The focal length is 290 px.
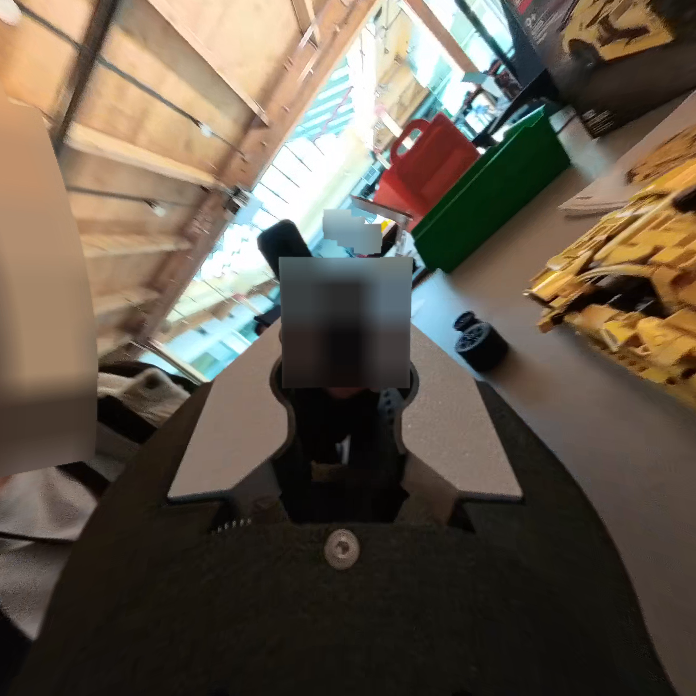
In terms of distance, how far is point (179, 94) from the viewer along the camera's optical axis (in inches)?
127.92

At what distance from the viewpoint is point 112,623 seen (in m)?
0.042

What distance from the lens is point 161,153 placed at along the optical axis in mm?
3625

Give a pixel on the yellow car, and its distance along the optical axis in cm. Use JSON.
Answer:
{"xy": [621, 301], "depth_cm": 17.5}

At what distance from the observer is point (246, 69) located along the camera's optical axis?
3.803 meters

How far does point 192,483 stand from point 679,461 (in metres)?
0.204

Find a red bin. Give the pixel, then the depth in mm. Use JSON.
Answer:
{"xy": [425, 169], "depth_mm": 1015}

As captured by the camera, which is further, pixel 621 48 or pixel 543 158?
pixel 543 158

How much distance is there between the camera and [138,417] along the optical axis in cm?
29.9

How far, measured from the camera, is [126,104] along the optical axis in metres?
2.850

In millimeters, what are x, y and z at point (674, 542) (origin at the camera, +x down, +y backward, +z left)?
(81, -121, -136)

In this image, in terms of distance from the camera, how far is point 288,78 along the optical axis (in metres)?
4.367

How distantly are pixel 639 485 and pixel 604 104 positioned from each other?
56.3 cm

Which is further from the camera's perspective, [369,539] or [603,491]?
[603,491]

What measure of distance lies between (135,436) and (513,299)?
44.2 centimetres

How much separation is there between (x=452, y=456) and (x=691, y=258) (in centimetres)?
15.3

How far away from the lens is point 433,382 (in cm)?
9.2

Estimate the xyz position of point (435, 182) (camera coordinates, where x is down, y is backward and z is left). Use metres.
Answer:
(-0.582, -1.029, -0.310)

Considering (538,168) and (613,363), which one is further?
(538,168)
